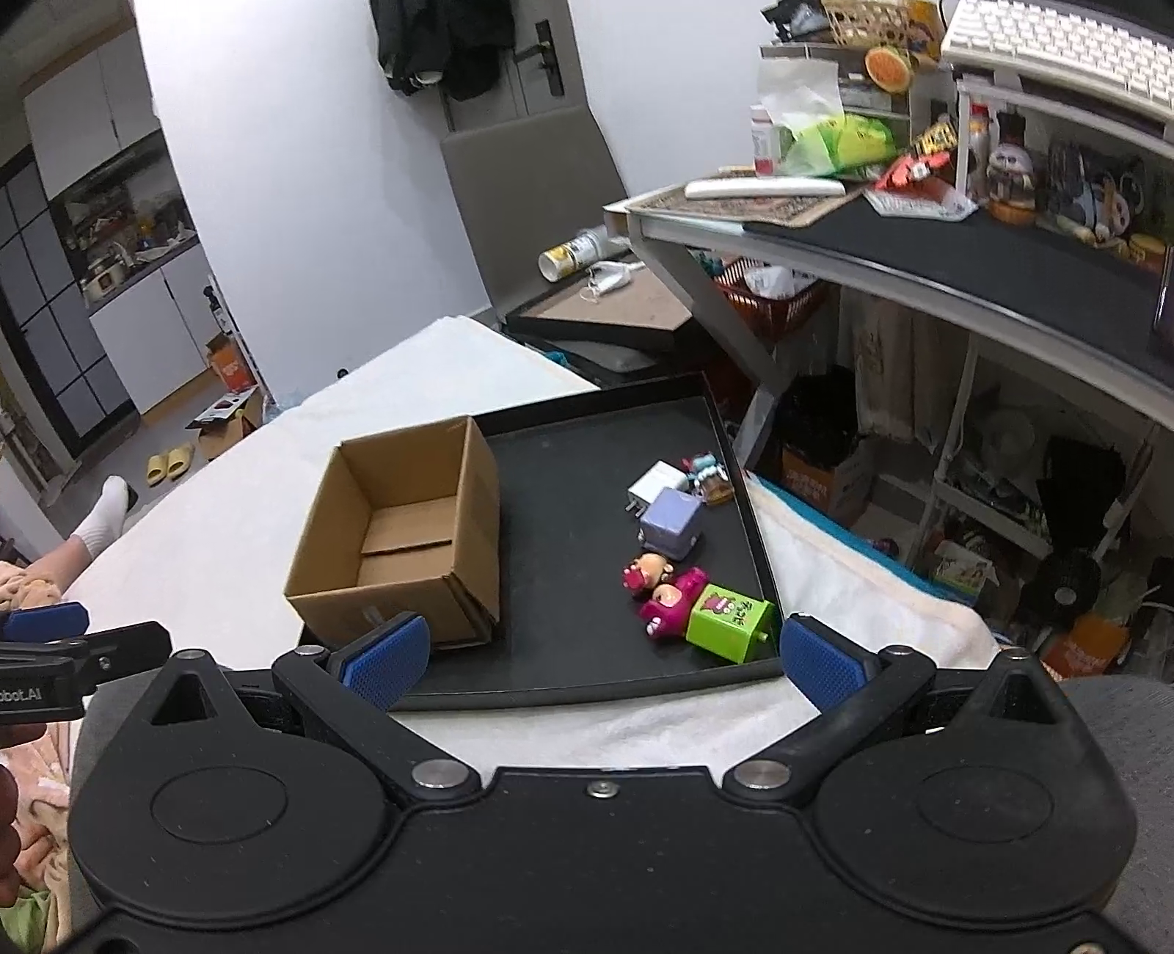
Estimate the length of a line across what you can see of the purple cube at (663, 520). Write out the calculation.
Real size ≈ 5.0 cm
Edges: (644, 513), (698, 533)
Size in the image = sqrt((698 - 644)^2 + (533 - 513)^2) = 58 px
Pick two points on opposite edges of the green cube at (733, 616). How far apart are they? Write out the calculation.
Real size ≈ 4.7 cm
Edges: (721, 656), (741, 594)
Size in the image = sqrt((741 - 721)^2 + (656 - 594)^2) = 65 px
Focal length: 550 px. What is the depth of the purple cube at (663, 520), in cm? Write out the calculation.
Depth = focal length * real size / size in the image = 550 * 5.0 / 58 = 47.4 cm
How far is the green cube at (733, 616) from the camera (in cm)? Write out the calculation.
Depth = focal length * real size / size in the image = 550 * 4.7 / 65 = 39.8 cm
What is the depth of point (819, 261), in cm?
39.1
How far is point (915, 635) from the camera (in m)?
0.352
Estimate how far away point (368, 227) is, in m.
1.561
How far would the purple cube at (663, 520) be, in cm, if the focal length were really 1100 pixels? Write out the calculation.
Depth = focal length * real size / size in the image = 1100 * 5.0 / 58 = 94.8 cm
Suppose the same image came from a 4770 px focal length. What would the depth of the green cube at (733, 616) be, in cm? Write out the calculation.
Depth = focal length * real size / size in the image = 4770 * 4.7 / 65 = 344.9 cm
